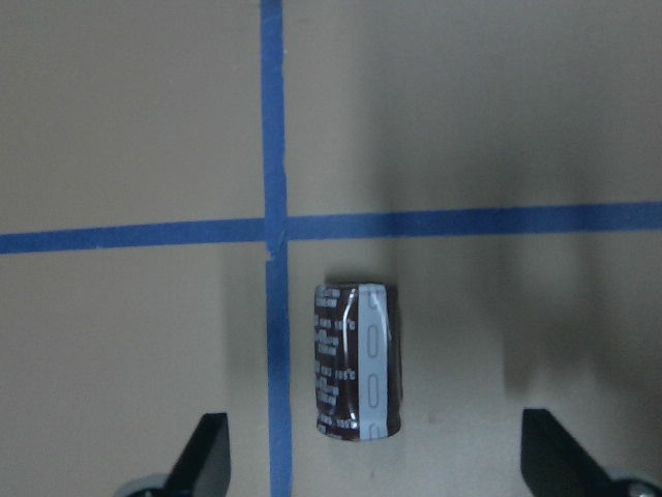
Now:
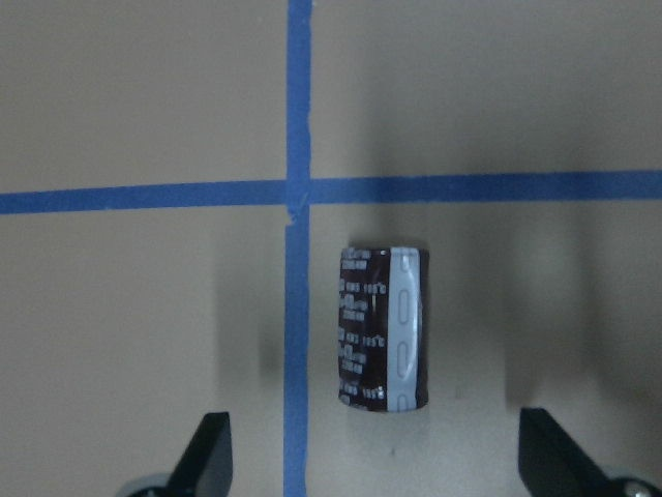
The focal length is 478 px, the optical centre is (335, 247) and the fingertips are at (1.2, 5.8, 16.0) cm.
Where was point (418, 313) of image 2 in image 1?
[387, 345]
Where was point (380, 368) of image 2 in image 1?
[351, 400]
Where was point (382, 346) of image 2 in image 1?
[353, 379]
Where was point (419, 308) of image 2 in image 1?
[388, 340]
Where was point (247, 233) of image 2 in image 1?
[229, 268]
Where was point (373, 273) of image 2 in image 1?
[343, 311]
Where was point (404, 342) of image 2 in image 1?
[375, 374]
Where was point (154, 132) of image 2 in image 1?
[139, 175]
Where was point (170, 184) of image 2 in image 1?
[155, 224]
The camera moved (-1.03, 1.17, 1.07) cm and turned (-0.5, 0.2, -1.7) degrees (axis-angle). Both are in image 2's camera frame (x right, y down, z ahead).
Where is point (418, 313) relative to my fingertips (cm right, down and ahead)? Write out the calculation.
Match in image 1: (387, 345)
Lens distortion: small
Corrected for the turn = (387, 345) rotated by (0.5, -0.2, 1.7) degrees = (382, 342)
Parallax in x = 382 − 418 = -36 px
Pixels from centre = 382 − 335 = 47 px
Depth = (focal length × move right − pixels from centre × move ahead) / parallax = (478 × (-1.03) − 47 × 1.07) / (-36) = (-492.34 − 50.29) / (-36) = -542.63 / (-36) = 15.1 cm
Right of the camera = (x − centre x) × depth / focal length = (418 − 335) × 15.1 / 478 = 2.6 cm
Down from the camera = (y − centre y) × depth / focal length = (313 − 247) × 15.1 / 478 = 2.1 cm
Offset = (right, down, depth) − fingertips = (2.6, 2.1, 15.1) − (1.2, 5.8, 16.0) = (1.4, -3.7, -0.9) cm
Between the fingers? no
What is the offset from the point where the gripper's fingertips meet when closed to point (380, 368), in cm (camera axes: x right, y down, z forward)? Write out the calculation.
Match in image 1: (351, 400)
Lens distortion: small
Corrected for the turn = (351, 400) rotated by (0.5, -0.2, 1.7) degrees = (345, 396)
Parallax in x = 345 − 380 = -35 px
Pixels from centre = 345 − 335 = 10 px
Depth = (focal length × move right − pixels from centre × move ahead) / parallax = (478 × (-1.03) − 10 × 1.07) / (-35) = (-492.34 − 10.7) / (-35) = -503.04 / (-35) = 14.4 cm
Right of the camera = (x − centre x) × depth / focal length = (380 − 335) × 14.4 / 478 = 1.4 cm
Down from the camera = (y − centre y) × depth / focal length = (368 − 247) × 14.4 / 478 = 3.6 cm
Offset = (right, down, depth) − fingertips = (1.4, 3.6, 14.4) − (1.2, 5.8, 16.0) = (0.2, -2.2, -1.6) cm
Between the fingers? no
